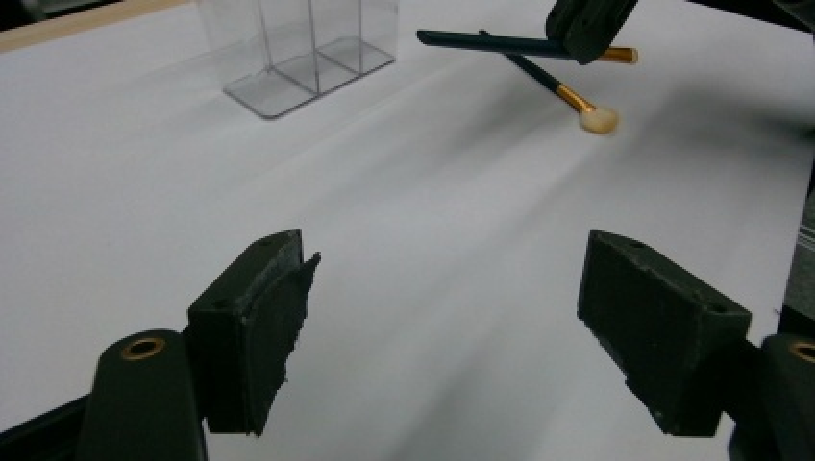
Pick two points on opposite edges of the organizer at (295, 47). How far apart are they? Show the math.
Real size: about 13.1 cm
Edges: (214, 59), (393, 59)
Apparent size = 393 - 214 = 179 px
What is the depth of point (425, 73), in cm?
32.7
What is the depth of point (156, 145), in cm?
25.3
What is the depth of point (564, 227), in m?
0.230
